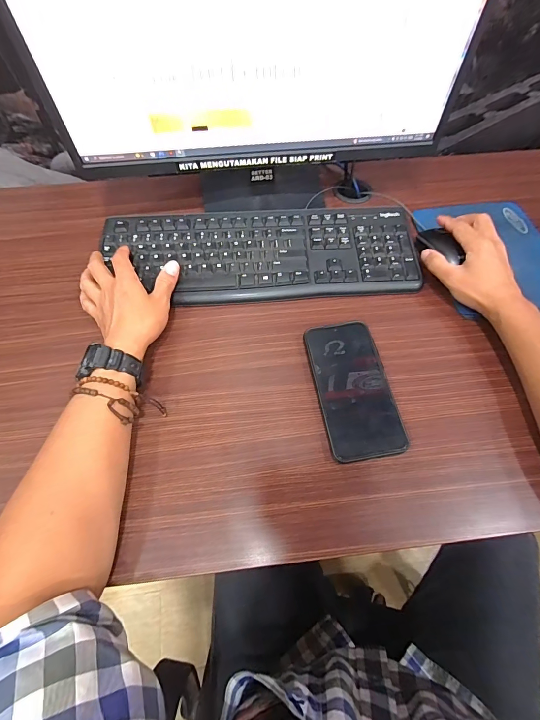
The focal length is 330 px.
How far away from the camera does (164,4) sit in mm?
326

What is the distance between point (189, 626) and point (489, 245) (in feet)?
3.546

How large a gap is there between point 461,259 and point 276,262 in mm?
238

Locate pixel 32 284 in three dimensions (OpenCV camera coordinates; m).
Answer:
(-0.331, -0.105, 0.463)

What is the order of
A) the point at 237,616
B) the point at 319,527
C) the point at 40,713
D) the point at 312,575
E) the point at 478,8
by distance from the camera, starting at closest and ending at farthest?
1. the point at 40,713
2. the point at 319,527
3. the point at 478,8
4. the point at 237,616
5. the point at 312,575

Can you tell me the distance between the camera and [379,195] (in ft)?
1.787

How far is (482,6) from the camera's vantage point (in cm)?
35.6

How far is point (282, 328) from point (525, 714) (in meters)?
0.625

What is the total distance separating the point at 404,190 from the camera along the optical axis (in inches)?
23.50

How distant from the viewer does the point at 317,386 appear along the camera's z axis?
37.7 cm

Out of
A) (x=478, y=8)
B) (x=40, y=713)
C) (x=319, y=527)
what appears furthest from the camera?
(x=478, y=8)

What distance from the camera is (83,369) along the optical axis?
12.93 inches

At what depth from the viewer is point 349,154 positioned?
47.2cm

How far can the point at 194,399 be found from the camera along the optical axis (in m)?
0.377

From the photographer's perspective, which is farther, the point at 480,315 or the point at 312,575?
the point at 312,575

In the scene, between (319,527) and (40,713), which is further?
(319,527)

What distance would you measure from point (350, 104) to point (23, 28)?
0.358m

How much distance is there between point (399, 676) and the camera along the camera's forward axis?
13.02 inches

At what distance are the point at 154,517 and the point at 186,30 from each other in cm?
49.6

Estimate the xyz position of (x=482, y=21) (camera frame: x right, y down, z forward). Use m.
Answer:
(0.235, -0.375, 0.367)

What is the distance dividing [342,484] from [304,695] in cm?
16.5

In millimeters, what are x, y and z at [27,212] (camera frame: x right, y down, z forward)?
(-400, -242, 547)

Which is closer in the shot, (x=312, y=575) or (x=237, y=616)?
(x=237, y=616)
